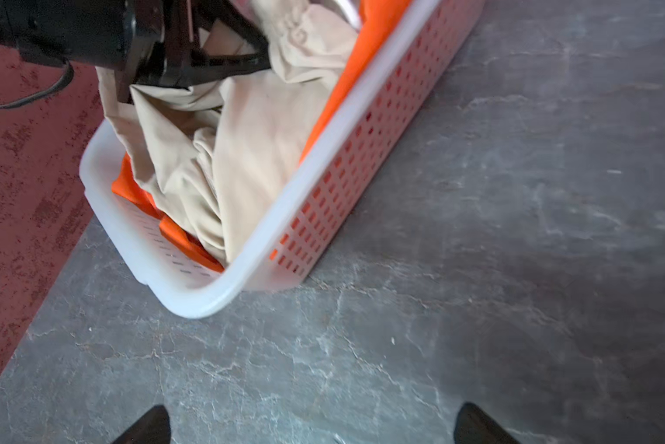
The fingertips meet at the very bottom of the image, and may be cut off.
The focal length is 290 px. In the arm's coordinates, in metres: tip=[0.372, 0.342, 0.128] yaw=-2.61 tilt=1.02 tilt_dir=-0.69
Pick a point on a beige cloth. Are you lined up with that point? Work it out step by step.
Beige cloth: pixel (213, 177)
Going straight down, the gripper lands at: (391, 416)
Gap right in the picture ≈ -0.083 m
Gap up in the picture ≈ 0.141 m
Picture right, in the arm's axes = (cos(yaw), sin(yaw)) = (cos(-2.61), sin(-2.61)) = (-0.862, -0.507)
Picture up, in the arm's axes = (-sin(yaw), cos(yaw)) = (0.507, -0.862)
Move = gap right × picture right + gap up × picture up = -0.083 × (-0.862, -0.507) + 0.141 × (0.507, -0.862) = (0.143, -0.079) m
New position = tip + move = (0.372, 0.342) + (0.143, -0.079) = (0.515, 0.263) m
Distance to move = √(0.143² + (-0.079)²) = 0.163 m
Lined up (within 0.02 m)? 0.163 ≥ 0.02, so no
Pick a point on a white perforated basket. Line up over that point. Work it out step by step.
White perforated basket: pixel (300, 224)
Going straight down, the gripper lands at: (391, 416)
Gap right in the picture ≈ -0.025 m
Gap up in the picture ≈ 0.098 m
Picture right, in the arm's axes = (cos(yaw), sin(yaw)) = (cos(-2.61), sin(-2.61)) = (-0.862, -0.507)
Picture up, in the arm's axes = (-sin(yaw), cos(yaw)) = (0.507, -0.862)
Move = gap right × picture right + gap up × picture up = -0.025 × (-0.862, -0.507) + 0.098 × (0.507, -0.862) = (0.071, -0.072) m
New position = tip + move = (0.372, 0.342) + (0.071, -0.072) = (0.443, 0.270) m
Distance to move = √(0.071² + (-0.072)²) = 0.101 m
Already lined up (within 0.02 m)? 0.101 ≥ 0.02, so no
